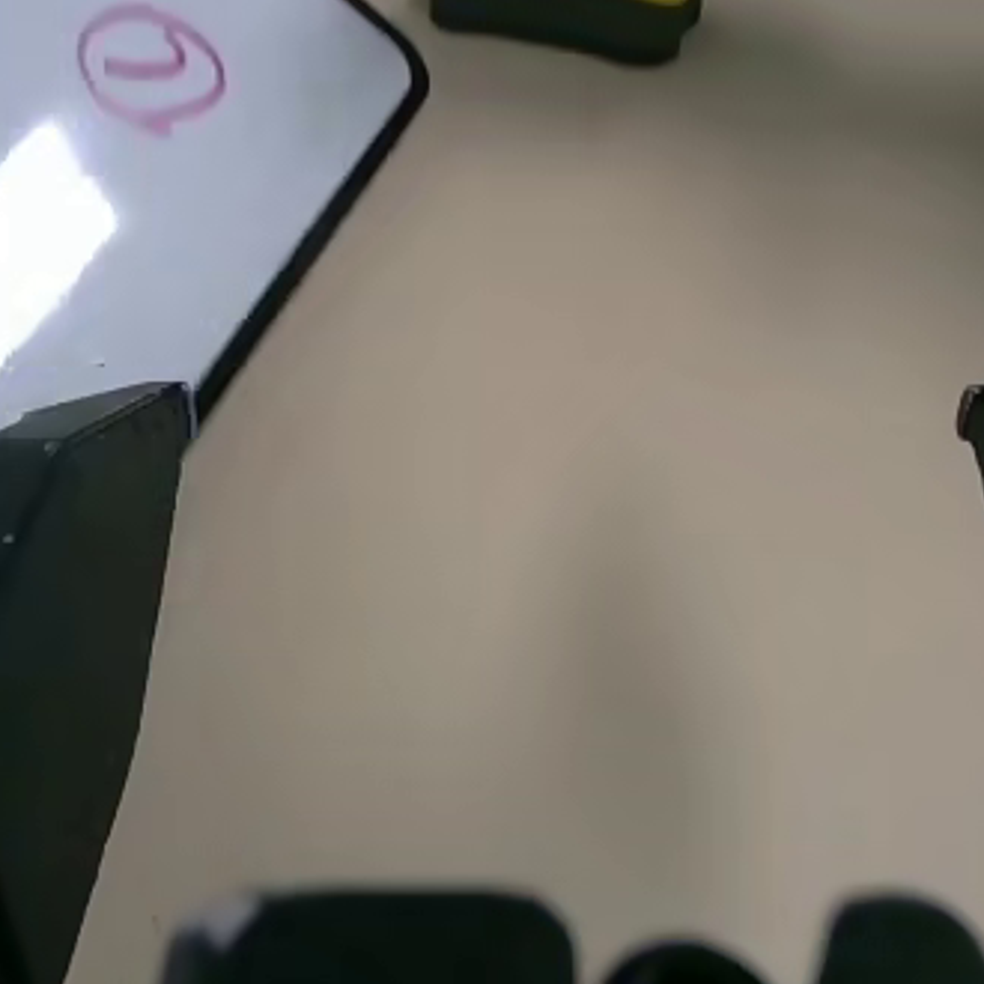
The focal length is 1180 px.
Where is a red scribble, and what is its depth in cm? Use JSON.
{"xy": [132, 22], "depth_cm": 21.7}
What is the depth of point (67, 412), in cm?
9.0
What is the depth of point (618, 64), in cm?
32.3
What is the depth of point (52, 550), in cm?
7.0
